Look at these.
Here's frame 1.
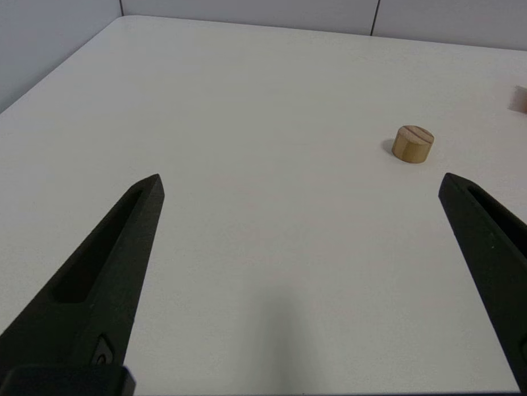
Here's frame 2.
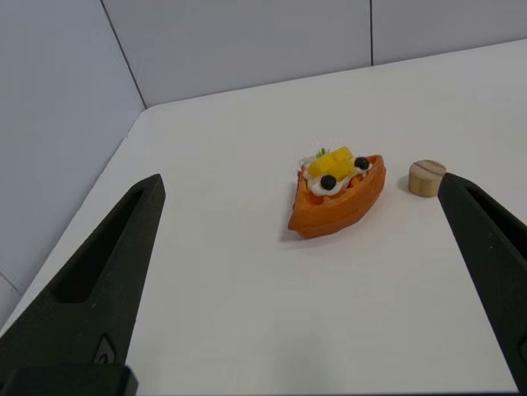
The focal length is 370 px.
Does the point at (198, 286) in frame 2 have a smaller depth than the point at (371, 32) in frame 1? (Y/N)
Y.
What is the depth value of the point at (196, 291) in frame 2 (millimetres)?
Around 300 mm.
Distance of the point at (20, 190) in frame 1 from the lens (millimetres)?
Around 271 mm.
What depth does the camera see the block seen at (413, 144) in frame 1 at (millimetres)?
Around 312 mm.
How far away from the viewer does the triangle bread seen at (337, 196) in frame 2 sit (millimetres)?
Around 306 mm.
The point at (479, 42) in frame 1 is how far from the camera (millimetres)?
Around 586 mm.
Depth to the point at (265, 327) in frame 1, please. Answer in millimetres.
Around 197 mm.
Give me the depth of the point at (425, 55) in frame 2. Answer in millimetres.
Around 597 mm.
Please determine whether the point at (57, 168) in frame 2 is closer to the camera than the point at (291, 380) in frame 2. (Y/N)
N.
